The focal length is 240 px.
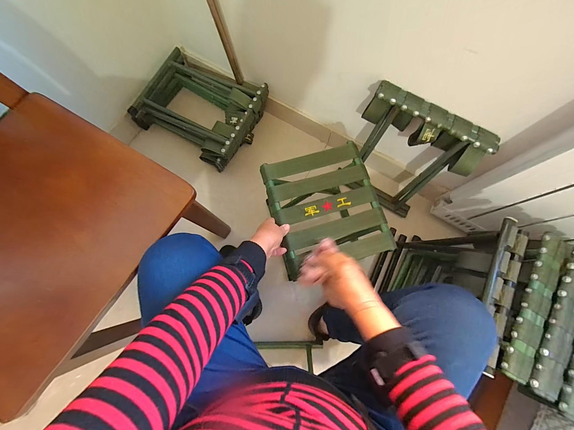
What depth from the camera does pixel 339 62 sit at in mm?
641

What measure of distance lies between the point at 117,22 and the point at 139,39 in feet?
0.255

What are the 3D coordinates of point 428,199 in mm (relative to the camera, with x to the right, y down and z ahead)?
(534, -58, 919)

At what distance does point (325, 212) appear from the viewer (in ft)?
1.966

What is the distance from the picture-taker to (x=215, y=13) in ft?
2.159

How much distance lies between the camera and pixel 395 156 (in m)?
0.860

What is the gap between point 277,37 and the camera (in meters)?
0.679

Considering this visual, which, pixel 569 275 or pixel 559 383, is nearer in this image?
pixel 559 383

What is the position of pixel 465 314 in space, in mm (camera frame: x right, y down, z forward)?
(284, 158, 389)

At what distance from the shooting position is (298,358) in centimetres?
76.7

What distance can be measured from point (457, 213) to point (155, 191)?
0.835 metres

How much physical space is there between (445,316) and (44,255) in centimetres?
73.3

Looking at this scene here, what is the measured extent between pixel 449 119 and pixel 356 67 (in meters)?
0.265

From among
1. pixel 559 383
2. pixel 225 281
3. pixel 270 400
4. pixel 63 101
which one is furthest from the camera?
pixel 63 101

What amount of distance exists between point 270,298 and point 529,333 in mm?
631

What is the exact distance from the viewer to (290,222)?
0.588m

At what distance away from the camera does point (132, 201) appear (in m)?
0.469

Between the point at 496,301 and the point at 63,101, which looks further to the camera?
the point at 63,101

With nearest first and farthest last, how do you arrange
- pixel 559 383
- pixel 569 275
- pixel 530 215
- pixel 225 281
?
pixel 225 281, pixel 559 383, pixel 569 275, pixel 530 215

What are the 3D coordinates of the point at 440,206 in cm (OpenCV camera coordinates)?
(51.3, -2.8, 81.7)

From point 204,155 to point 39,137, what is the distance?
1.454 feet

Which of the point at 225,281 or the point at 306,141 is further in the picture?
the point at 306,141

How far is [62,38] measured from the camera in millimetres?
630
